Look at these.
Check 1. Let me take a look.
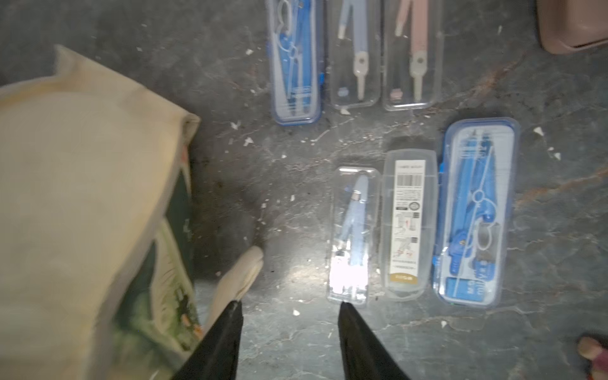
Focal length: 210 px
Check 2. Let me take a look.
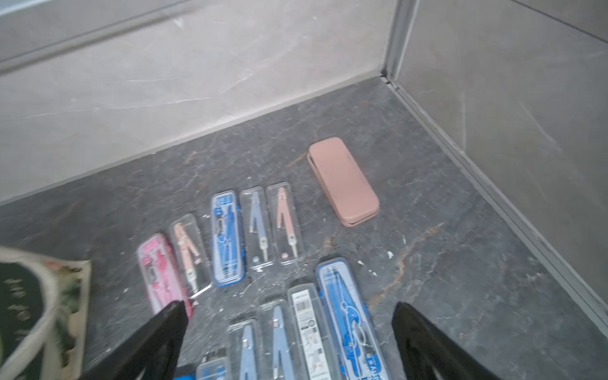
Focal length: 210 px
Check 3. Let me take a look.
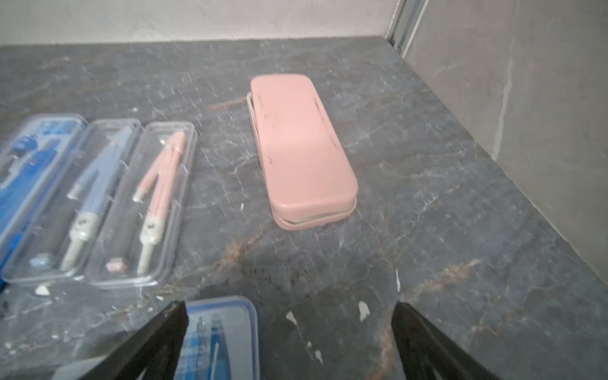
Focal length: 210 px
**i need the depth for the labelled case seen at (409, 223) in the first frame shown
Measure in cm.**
roughly 20.9 centimeters

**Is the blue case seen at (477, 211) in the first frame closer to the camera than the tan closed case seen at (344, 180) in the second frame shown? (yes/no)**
yes

